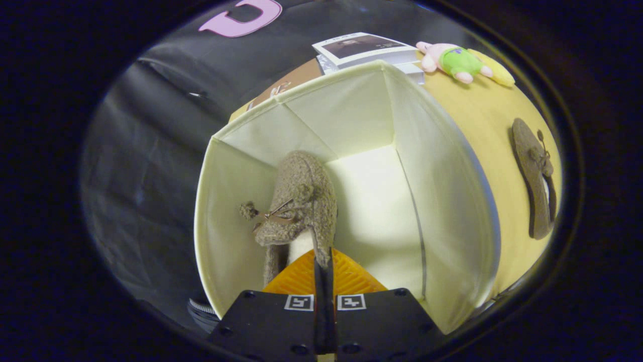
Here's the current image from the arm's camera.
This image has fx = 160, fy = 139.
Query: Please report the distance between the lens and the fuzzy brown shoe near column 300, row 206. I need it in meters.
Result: 0.138 meters.
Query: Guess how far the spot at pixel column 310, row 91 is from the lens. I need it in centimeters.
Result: 11.9 centimeters.
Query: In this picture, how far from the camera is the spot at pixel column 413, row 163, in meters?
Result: 0.161 meters.
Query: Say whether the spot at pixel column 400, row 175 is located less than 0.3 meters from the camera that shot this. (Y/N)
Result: Y.
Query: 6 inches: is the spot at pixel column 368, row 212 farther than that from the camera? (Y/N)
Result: Y.
